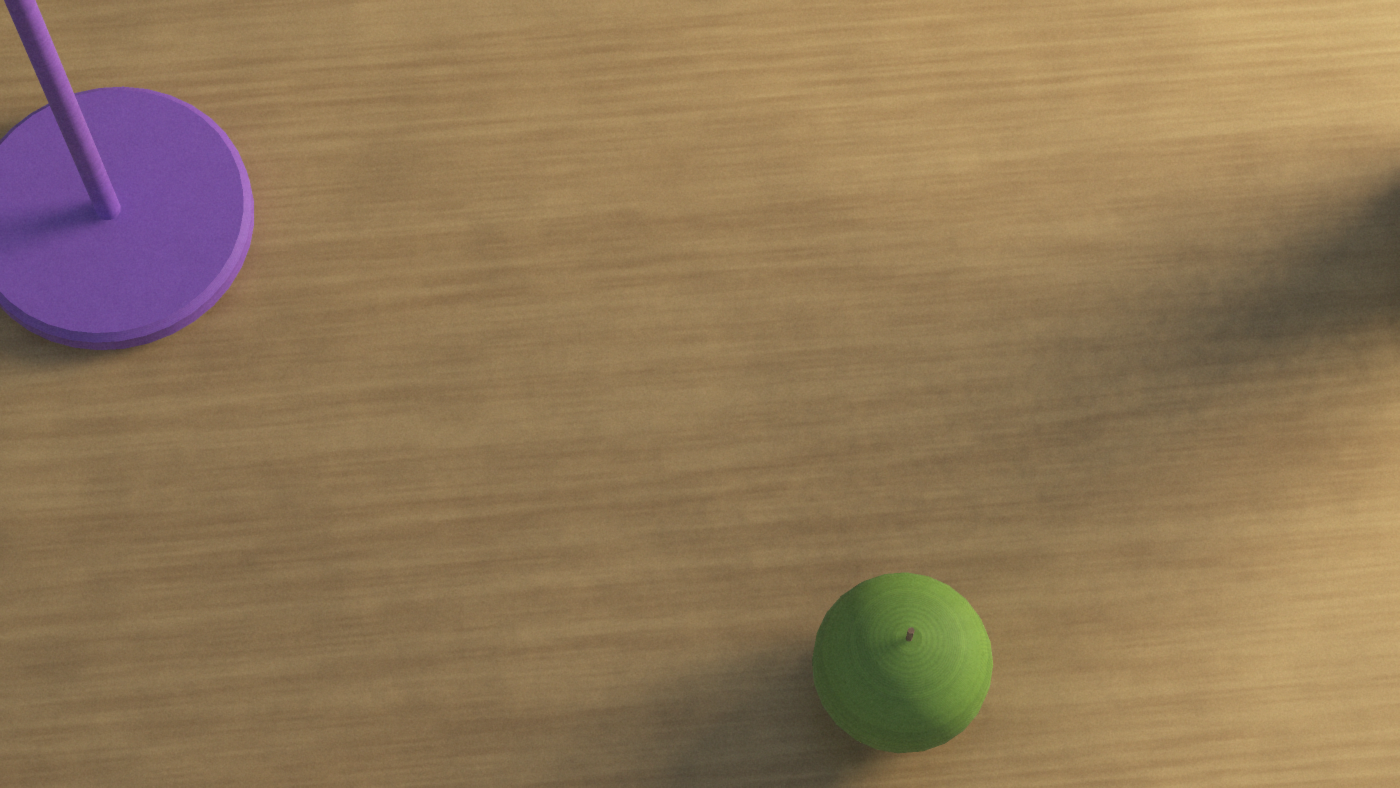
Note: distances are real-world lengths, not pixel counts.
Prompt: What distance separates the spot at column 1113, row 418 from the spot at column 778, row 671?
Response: 7.0 inches.

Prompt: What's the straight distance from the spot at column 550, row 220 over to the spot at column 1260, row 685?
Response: 13.8 inches.

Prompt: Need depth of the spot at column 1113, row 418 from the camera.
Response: 45.2 inches.

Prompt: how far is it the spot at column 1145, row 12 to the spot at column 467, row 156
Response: 12.0 inches.

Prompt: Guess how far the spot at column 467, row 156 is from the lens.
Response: 46.8 inches.

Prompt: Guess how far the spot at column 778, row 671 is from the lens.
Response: 43.5 inches.

